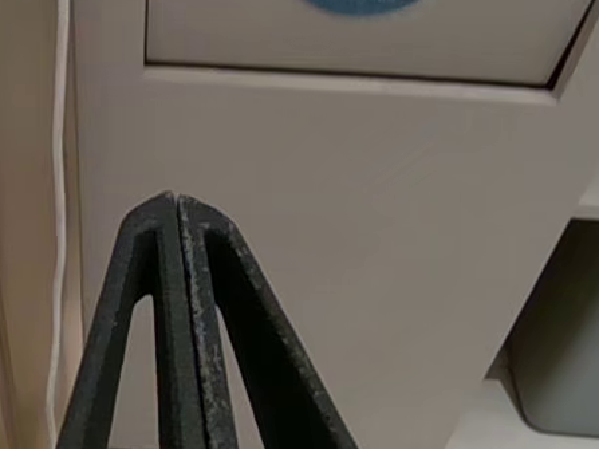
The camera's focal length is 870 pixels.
Query: I'd like to know the distance between the surface at 576,432 and the surface at 55,203. Use millimetres. Leave out the unit.
Result: 754
Query: I wonder if the surface at 576,432 is further away from the camera than the surface at 370,138. Write 1 for yes and 0 for no.
Result: 1
Query: Quick one: the surface at 248,208 or the surface at 55,203, which is farther out from the camera?
Result: surface at 248,208
Query: How far is the surface at 248,208 located from the surface at 209,83 (millimetres)? Leave out the unit.
Result: 135
Query: From this vantage point, how far off is the surface at 299,85 (millimetres)? Leave out the unit.
Result: 672
